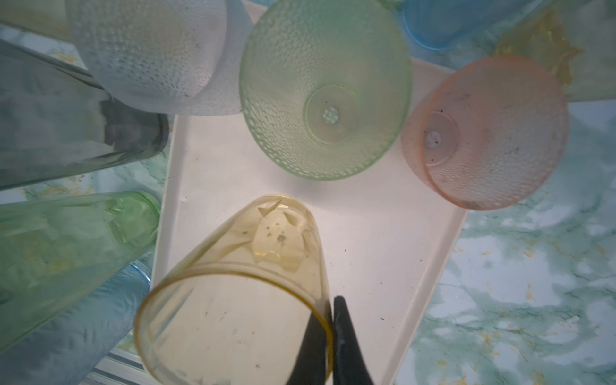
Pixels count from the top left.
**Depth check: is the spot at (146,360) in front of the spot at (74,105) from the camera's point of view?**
Yes.

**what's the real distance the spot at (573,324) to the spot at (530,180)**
~0.213 m.

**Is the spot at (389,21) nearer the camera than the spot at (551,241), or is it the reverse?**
The spot at (389,21).

